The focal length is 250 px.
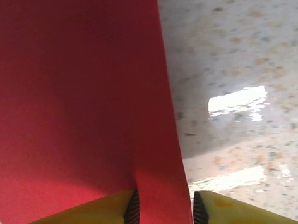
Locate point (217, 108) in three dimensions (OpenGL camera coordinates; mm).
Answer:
(27, 1, -96)

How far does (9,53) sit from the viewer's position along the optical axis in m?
0.083

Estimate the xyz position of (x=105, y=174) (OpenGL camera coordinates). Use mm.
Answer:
(-18, -27, -105)

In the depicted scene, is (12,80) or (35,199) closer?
(12,80)

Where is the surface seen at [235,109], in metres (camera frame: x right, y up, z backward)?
(0.034, 0.001, -0.096)

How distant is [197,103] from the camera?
94 millimetres

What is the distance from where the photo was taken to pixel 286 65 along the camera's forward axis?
0.292ft

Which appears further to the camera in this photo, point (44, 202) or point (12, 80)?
point (44, 202)

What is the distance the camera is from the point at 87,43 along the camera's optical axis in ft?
0.269

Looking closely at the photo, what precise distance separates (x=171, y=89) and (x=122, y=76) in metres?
0.018

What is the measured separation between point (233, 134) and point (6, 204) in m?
0.104

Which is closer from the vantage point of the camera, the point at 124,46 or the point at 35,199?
the point at 124,46

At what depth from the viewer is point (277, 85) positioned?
0.092m

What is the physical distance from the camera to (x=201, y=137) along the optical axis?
0.102 metres

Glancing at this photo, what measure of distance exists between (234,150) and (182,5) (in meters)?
0.064

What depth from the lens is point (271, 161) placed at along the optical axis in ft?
0.361

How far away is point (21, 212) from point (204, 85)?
0.325ft

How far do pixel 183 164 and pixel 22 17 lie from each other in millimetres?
81

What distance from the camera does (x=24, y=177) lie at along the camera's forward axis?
0.105m

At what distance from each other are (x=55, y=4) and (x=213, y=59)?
0.054 metres

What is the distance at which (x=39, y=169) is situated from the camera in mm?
104
